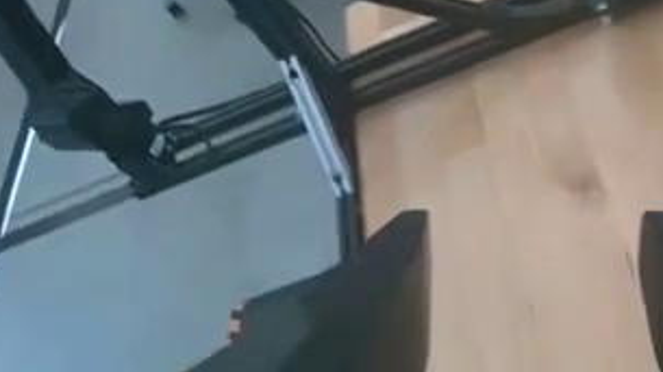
[request] how much further is the spot at (329, 88) than the spot at (479, 253) from the cam
No need to be exact. Reply in plain English.
[reply] The difference in camera distance, the spot at (329, 88) minus the spot at (479, 253), is 7 inches.
[request] Taking 15 inches as the threshold, is the spot at (148, 146) beyond it from the camera? Write 1 for yes and 0 for no.
[reply] 1
[request] Measure the spot at (638, 64) to the spot at (127, 340), straight line. No need to be exact. Reply in plain English.
[reply] In the real scene, the spot at (638, 64) and the spot at (127, 340) are separated by 62 inches, point to point.
[request] I'd like to know which is nearer the camera: the spot at (127, 340) or the spot at (103, 190). Reply in plain English.
[reply] Of the spot at (127, 340) and the spot at (103, 190), the camera is closer to the spot at (127, 340).
[request] How far is the spot at (103, 190) located from the spot at (479, 253)? No need to be exact. Reply in plain English.
[reply] The vector from the spot at (103, 190) to the spot at (479, 253) has a length of 74 inches.
[request] For the spot at (88, 146) and the spot at (638, 64), whose distance to the camera is larger? Reply in plain English.
[reply] Measured from the camera, the farther of the spot at (88, 146) and the spot at (638, 64) is the spot at (88, 146).
